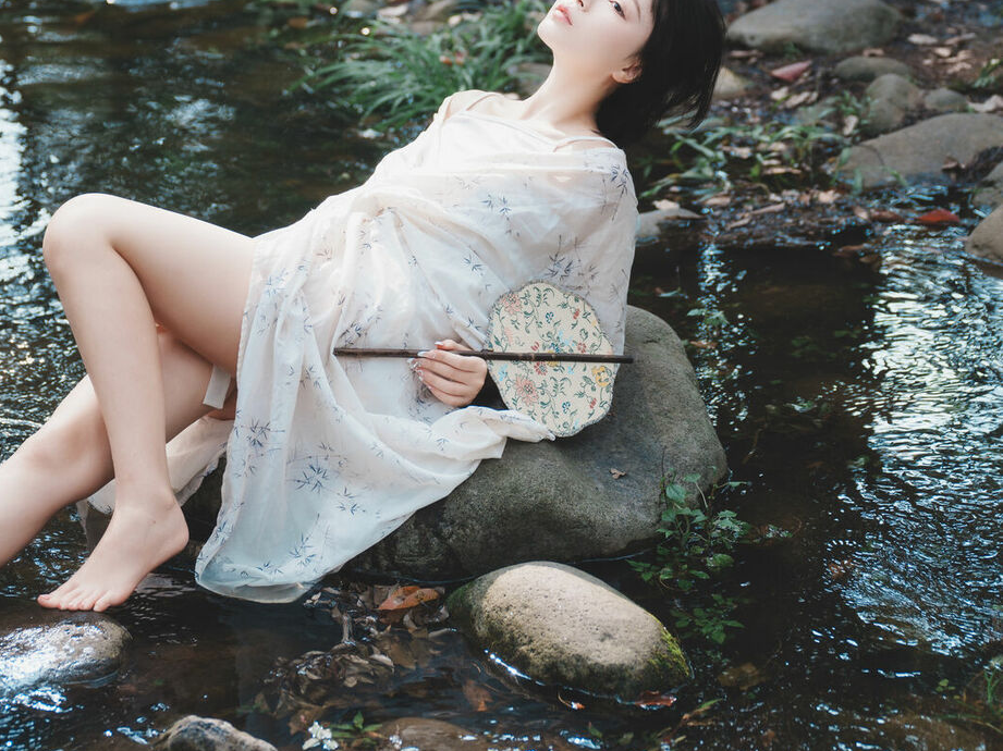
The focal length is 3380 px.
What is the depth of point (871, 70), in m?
6.192
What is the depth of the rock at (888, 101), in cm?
602.0
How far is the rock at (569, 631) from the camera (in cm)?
413.8
